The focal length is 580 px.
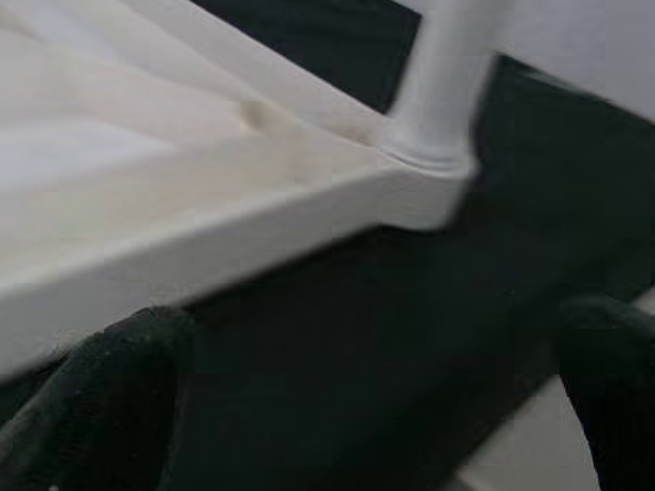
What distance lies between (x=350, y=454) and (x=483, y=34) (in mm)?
205

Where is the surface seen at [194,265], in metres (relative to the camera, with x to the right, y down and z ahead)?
(-0.051, 0.008, 0.222)

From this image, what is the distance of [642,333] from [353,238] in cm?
20.2

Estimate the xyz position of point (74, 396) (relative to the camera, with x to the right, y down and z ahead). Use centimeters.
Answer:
(-3.0, 1.8, 6.8)

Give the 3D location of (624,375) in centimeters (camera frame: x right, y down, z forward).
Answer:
(4.1, 1.8, 7.9)

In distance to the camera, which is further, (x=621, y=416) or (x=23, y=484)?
(x=621, y=416)

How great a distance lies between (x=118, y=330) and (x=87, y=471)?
0.022m

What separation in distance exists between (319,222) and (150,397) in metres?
0.185

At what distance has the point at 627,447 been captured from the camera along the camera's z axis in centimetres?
7.7

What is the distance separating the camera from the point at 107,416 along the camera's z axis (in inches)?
2.74

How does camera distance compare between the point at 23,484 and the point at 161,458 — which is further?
the point at 161,458

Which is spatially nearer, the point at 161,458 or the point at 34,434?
the point at 34,434

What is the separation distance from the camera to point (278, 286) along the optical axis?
242 millimetres

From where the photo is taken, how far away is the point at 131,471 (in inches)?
2.94

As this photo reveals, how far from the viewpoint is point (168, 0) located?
0.430m

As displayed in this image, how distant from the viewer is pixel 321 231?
263 millimetres

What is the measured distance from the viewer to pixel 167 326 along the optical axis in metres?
0.088

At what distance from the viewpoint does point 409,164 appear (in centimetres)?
29.6

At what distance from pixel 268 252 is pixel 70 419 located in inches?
7.16

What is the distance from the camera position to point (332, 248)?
0.270m
